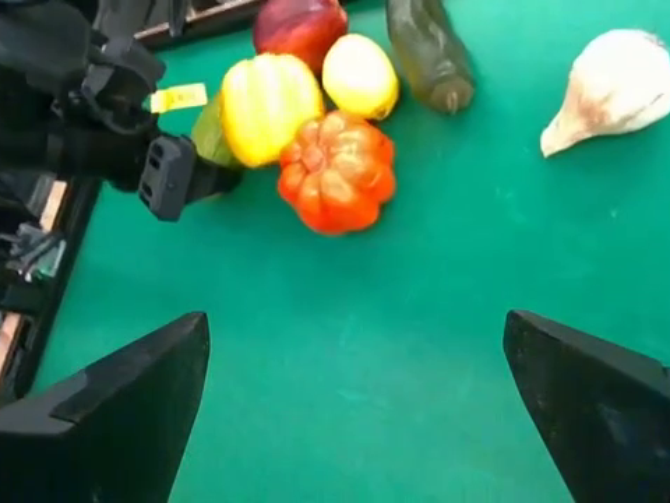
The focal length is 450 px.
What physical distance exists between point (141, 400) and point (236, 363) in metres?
0.310

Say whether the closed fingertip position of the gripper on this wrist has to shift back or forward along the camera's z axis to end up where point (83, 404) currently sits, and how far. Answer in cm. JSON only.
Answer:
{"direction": "back", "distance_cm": 4.8}

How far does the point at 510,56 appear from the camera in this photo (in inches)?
11.73

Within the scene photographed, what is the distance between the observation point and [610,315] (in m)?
0.228

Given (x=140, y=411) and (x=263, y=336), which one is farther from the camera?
(x=263, y=336)

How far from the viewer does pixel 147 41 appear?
62.1cm

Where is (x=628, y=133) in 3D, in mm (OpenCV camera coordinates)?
(157, -63, 245)

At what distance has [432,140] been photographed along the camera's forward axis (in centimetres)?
31.6

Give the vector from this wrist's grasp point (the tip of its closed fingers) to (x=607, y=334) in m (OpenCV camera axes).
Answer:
(0.128, 0.022, 0.117)

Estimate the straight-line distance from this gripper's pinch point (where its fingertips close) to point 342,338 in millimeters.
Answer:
211

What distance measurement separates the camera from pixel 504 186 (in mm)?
277

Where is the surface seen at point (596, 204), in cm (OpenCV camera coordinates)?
(14.0, -2.5, 24.5)

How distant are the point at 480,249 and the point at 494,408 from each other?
91 mm

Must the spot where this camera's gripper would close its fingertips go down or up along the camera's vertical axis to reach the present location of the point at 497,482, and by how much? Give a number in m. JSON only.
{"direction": "down", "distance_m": 0.102}

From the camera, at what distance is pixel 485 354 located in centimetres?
25.8

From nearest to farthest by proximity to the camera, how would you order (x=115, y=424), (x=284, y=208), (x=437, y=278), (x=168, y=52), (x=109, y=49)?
1. (x=115, y=424)
2. (x=437, y=278)
3. (x=109, y=49)
4. (x=284, y=208)
5. (x=168, y=52)

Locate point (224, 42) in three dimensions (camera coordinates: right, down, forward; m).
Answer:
(-0.129, -0.242, 0.519)

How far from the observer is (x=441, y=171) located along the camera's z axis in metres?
0.305

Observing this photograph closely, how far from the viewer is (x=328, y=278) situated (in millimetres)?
338

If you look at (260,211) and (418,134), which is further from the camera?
(260,211)

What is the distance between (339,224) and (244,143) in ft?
0.350

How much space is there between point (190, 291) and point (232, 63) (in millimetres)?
256

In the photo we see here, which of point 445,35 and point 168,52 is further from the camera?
point 168,52

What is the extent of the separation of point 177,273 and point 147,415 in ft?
1.315

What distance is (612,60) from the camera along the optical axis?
21.7 cm

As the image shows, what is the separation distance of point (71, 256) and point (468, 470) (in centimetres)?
57.2

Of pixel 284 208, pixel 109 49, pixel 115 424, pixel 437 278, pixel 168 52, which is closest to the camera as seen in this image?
pixel 115 424
